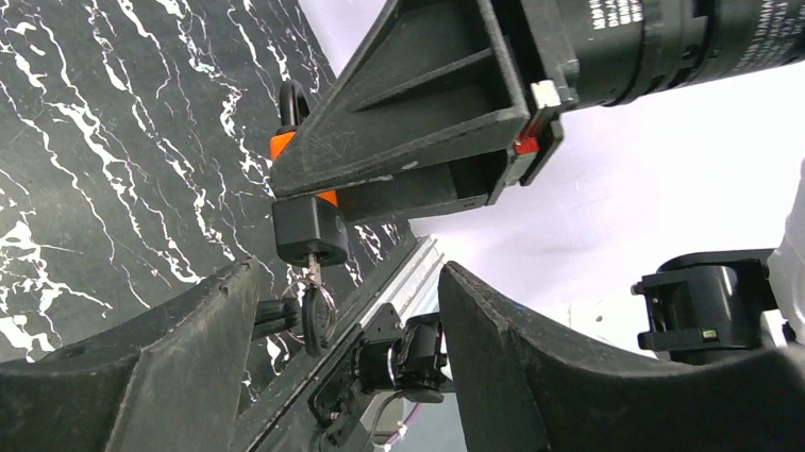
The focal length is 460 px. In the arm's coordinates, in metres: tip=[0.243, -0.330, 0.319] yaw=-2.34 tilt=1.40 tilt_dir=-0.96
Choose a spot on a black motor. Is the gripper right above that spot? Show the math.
Black motor: at (676, 2)
Going straight down, the gripper lands at: (35, 353)
Gap right in the picture ≈ 0.048 m
Gap up in the picture ≈ 0.084 m
Picture right, in the arm's axes = (cos(yaw), sin(yaw)) = (cos(-2.34), sin(-2.34)) = (-0.696, -0.718)
Picture up, in the arm's axes = (-sin(yaw), cos(yaw)) = (0.718, -0.696)
Move = gap right * picture right + gap up * picture up = 0.048 * (-0.696, -0.718) + 0.084 * (0.718, -0.696) = (0.027, -0.093) m
Target = tip + move = (0.243, -0.330) + (0.027, -0.093) = (0.270, -0.423) m
Distance to move = sqrt(0.027^2 + (-0.093)^2) = 0.097 m
Lined up (within 0.02 m)? 0.097 >= 0.02, so no
